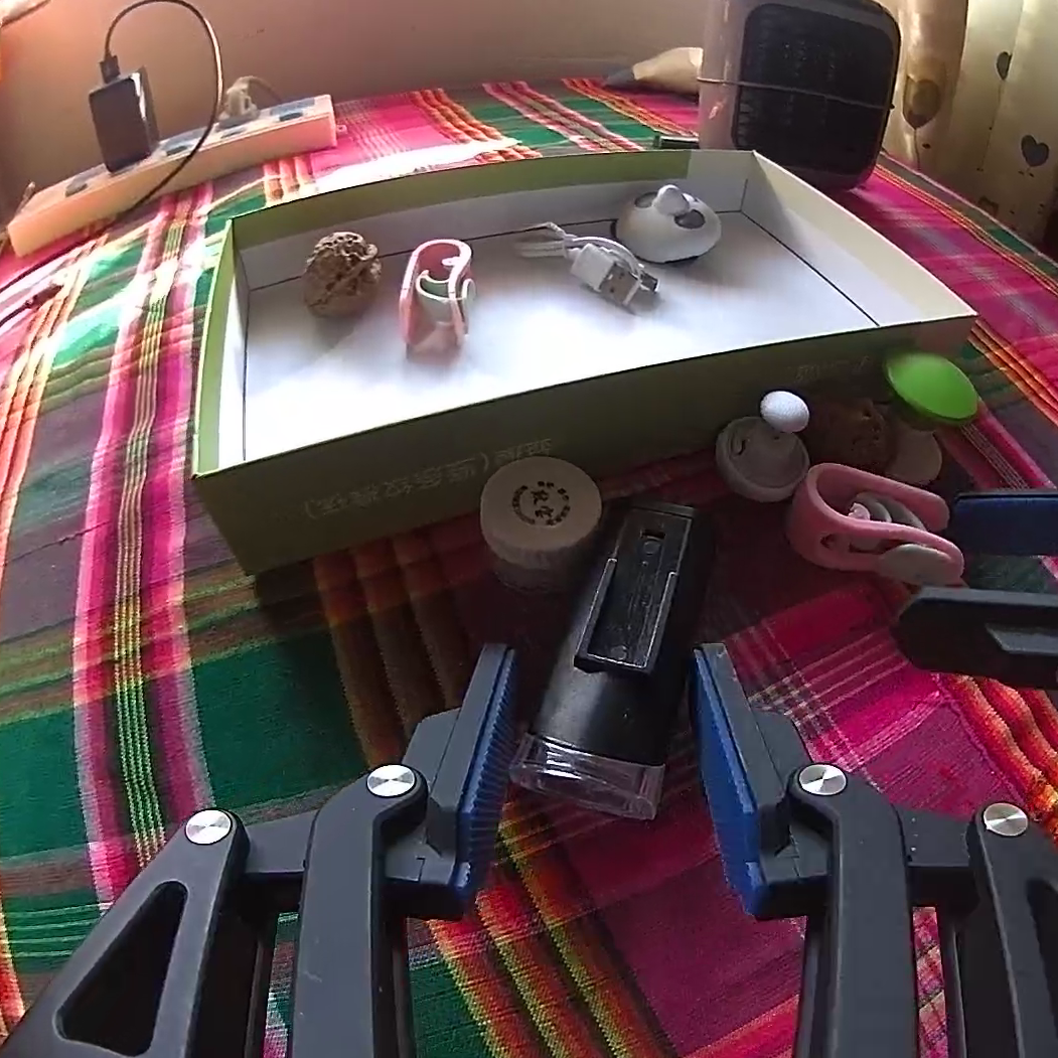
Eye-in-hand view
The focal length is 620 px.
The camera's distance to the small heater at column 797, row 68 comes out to 11 inches.
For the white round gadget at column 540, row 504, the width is 1 inch.
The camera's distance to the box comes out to 5 inches.
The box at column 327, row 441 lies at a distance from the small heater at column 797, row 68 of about 13 inches.
